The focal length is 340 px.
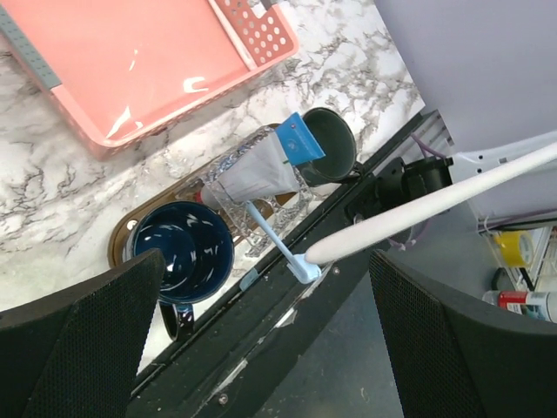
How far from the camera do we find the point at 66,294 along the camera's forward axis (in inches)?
3.70

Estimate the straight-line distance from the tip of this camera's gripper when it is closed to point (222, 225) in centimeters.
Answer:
17.1

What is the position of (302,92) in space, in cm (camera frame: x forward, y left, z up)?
(55.4, -3.4, 19.6)

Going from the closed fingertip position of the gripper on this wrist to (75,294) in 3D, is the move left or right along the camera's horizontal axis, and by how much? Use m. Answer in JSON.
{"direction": "left", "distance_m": 0.051}

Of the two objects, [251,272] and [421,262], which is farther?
[421,262]

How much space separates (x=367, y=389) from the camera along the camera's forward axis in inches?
20.92

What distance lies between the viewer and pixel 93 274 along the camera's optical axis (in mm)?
345

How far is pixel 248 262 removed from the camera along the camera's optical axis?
0.449 metres

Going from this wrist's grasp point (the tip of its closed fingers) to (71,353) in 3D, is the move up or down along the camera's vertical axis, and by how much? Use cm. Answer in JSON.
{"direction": "down", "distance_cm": 1.7}

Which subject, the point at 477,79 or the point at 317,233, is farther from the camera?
the point at 477,79

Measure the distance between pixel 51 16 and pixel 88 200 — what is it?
20.0cm

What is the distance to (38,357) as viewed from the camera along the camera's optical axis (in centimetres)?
7.4

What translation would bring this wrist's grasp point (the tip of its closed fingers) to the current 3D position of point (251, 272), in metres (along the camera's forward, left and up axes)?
(0.304, 0.034, -0.059)

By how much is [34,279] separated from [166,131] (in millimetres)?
210

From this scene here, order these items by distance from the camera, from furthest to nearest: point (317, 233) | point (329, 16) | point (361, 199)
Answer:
point (329, 16) > point (361, 199) > point (317, 233)

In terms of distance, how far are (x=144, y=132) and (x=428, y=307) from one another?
29.7 cm

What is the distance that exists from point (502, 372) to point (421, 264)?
64.7 centimetres

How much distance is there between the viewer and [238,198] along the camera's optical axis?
0.323 meters

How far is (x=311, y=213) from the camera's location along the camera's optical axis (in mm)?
528

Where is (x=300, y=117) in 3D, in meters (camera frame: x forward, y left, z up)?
(0.296, -0.017, 0.083)

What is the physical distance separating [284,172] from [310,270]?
0.097 meters

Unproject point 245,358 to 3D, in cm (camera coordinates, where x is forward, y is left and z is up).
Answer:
(42.3, 4.4, -18.0)

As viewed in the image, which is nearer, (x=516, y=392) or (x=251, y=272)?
(x=516, y=392)

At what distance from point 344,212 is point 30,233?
424mm

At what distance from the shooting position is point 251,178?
29.7cm

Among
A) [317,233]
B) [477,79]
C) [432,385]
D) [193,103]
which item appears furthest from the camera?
[477,79]

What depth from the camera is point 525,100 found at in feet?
2.191
